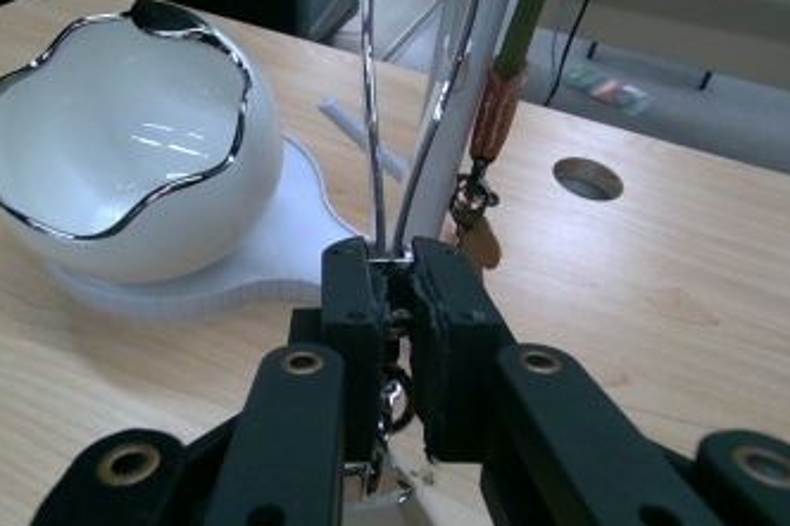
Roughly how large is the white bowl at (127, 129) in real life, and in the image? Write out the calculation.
True size ≈ 12.1 cm
Edge pixels: (20, 237), (250, 60)
Size in pixels = √((250 − 20)² + (237 − 60)²) = 290 px
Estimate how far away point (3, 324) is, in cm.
25.1
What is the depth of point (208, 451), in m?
0.07
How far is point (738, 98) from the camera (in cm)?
183.2
